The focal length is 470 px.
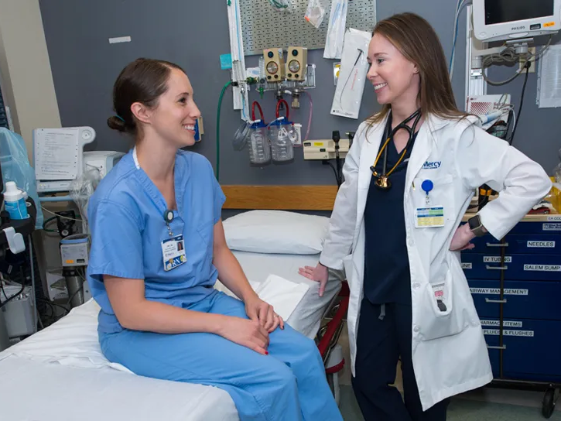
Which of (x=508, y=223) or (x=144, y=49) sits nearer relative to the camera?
(x=508, y=223)

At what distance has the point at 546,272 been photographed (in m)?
1.91

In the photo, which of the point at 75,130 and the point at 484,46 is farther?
the point at 75,130

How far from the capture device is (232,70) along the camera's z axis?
277 centimetres

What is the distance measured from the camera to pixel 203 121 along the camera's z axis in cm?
296

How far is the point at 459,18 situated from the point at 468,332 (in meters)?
1.60

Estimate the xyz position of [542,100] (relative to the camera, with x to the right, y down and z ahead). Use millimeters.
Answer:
(1285, -540, 2215)

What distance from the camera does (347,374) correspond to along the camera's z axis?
8.03 ft

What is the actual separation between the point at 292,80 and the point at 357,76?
1.19ft

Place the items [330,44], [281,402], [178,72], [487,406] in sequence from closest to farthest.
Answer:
[281,402], [178,72], [487,406], [330,44]

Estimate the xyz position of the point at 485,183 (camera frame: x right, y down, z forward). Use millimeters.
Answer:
(657, -88, 1460)

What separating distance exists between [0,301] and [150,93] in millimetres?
1495

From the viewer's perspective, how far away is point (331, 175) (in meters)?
2.72

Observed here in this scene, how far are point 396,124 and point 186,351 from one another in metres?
0.96

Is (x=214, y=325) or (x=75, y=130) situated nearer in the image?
(x=214, y=325)

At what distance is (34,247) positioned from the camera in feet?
10.8

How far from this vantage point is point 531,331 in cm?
197

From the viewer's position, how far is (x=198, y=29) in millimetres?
2841

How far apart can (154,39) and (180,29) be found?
0.67ft

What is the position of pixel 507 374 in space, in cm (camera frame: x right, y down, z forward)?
(103, 74, 206)

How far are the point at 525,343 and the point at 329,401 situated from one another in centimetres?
113

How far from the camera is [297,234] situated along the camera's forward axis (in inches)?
89.3

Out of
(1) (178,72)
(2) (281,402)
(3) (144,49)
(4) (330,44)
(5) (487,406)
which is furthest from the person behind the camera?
(3) (144,49)
